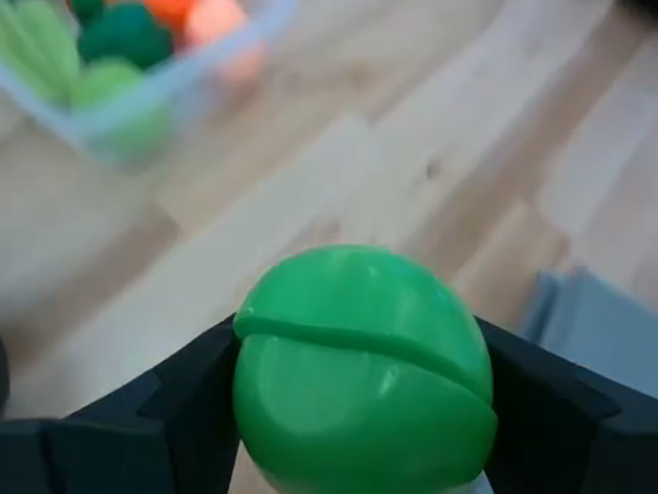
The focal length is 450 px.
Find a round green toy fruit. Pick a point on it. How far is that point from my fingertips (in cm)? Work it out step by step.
Where the fingertips would meet: pixel (347, 332), depth ~ 11.0 cm
Round green toy fruit: pixel (367, 422), depth ~ 6.4 cm
Forward = object depth - fingertip depth = 6.4 - 11.0 = -4.6 cm
Right of the fingertips ~ -0.1 cm
Down from the fingertips ~ 0.5 cm
Straight-line distance = sqrt(forward**2 + right**2 + down**2) = sqrt((-4.6)**2 + (-0.1)**2 + 0.5**2) = 4.6 cm
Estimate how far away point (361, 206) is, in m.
0.29
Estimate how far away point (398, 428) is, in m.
0.06
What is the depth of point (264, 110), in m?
0.31
